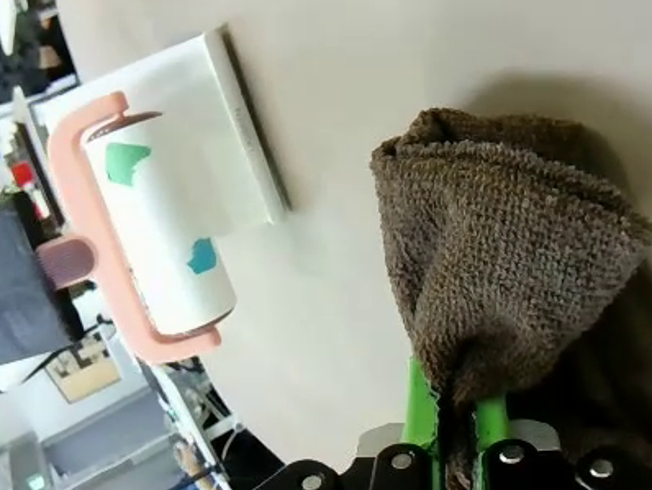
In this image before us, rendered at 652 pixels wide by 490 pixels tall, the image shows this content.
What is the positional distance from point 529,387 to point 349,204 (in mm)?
152

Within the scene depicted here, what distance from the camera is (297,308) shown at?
1.237 ft

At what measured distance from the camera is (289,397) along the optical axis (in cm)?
49.1

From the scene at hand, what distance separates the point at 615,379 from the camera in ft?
0.549

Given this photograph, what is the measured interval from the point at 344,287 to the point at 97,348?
2.735 metres

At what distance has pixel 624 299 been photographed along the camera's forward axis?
0.154m

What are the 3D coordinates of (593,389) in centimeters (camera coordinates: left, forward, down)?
(-6.8, 14.0, 3.8)

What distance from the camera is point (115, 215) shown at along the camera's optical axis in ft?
0.877

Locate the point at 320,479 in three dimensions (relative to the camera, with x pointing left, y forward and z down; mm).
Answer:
(1, 97, 40)

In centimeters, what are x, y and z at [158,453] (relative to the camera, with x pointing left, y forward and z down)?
(149.7, 498.5, 186.4)

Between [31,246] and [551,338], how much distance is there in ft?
0.791

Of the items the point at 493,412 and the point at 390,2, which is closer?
the point at 493,412

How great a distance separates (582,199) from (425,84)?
0.092m

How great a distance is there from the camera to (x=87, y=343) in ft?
8.863

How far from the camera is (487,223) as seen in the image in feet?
0.376

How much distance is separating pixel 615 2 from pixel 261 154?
210mm

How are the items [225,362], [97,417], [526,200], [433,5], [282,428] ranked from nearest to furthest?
[526,200] → [433,5] → [282,428] → [225,362] → [97,417]

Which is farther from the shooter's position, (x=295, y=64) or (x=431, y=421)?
(x=295, y=64)

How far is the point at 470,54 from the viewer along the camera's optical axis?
16.3 cm

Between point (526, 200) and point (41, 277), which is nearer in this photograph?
point (526, 200)

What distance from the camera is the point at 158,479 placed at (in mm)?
4778

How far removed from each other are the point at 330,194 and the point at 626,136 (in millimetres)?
158

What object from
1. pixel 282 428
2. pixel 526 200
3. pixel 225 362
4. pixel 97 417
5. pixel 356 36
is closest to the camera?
pixel 526 200
